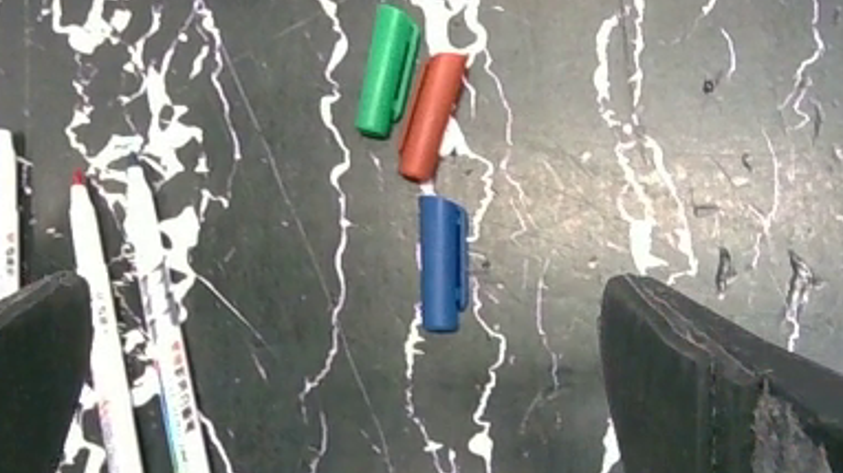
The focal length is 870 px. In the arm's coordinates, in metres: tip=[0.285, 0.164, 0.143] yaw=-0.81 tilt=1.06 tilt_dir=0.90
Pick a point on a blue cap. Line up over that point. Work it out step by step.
Blue cap: pixel (441, 216)
Spot straight below the gripper: (452, 308)
Offset right in the picture: about -0.003 m
Offset up in the picture: about 0.028 m
Picture right, in the arm's axes = (cos(yaw), sin(yaw)) = (cos(-0.81), sin(-0.81)) = (0.689, -0.724)
Picture up, in the arm's axes = (-sin(yaw), cos(yaw)) = (0.724, 0.689)
Move = offset right * picture right + offset up * picture up = -0.003 * (0.689, -0.724) + 0.028 * (0.724, 0.689) = (0.018, 0.021) m
Target = tip + move = (0.285, 0.164) + (0.018, 0.021) = (0.303, 0.185) m
Distance to move = sqrt(0.018^2 + 0.021^2) = 0.028 m
Lined up to begin with (within 0.02 m)? 0.028 >= 0.02, so no
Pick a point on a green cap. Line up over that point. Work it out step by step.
Green cap: pixel (397, 31)
Spot straight below the gripper: (452, 308)
Offset right in the picture: about -0.016 m
Offset up in the picture: about 0.088 m
Picture right, in the arm's axes = (cos(yaw), sin(yaw)) = (cos(-0.81), sin(-0.81)) = (0.689, -0.724)
Picture up, in the arm's axes = (-sin(yaw), cos(yaw)) = (0.724, 0.689)
Move = offset right * picture right + offset up * picture up = -0.016 * (0.689, -0.724) + 0.088 * (0.724, 0.689) = (0.053, 0.072) m
Target = tip + move = (0.285, 0.164) + (0.053, 0.072) = (0.338, 0.236) m
Distance to move = sqrt(0.053^2 + 0.072^2) = 0.089 m
Lined up to begin with (within 0.02 m)? 0.089 >= 0.02, so no
